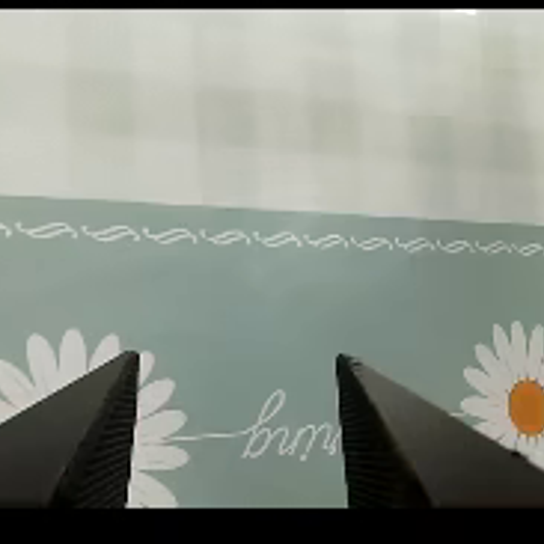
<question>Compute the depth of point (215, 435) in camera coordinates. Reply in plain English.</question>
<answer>In this image, the depth of point (215, 435) is roughly 39.8 centimetres.</answer>
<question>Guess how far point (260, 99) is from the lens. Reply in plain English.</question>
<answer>Looking through the camera, point (260, 99) is about 45.5 centimetres away.</answer>
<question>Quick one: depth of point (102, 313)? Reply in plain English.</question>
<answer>The photo places point (102, 313) at a depth of 38.4 centimetres.</answer>
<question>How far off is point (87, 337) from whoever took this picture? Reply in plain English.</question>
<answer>The photo places point (87, 337) at a depth of 37.8 centimetres.</answer>
